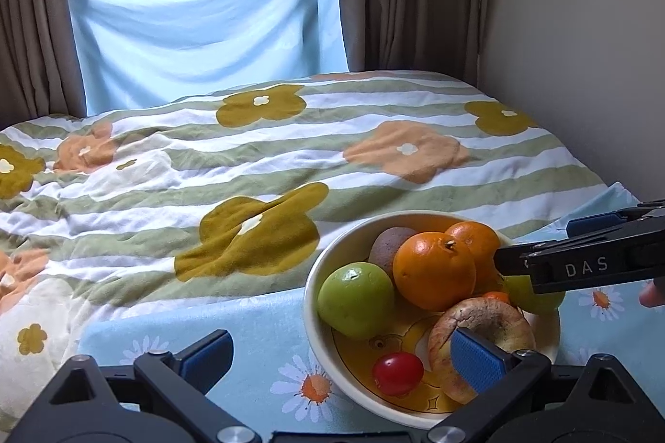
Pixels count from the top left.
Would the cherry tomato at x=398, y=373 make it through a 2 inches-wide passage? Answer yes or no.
Yes

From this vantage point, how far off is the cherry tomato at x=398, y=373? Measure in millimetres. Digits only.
220

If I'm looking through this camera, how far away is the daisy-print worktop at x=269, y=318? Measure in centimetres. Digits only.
28.3

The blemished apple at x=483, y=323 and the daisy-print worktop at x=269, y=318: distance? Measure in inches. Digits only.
6.5

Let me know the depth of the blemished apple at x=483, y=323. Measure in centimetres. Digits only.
20.0

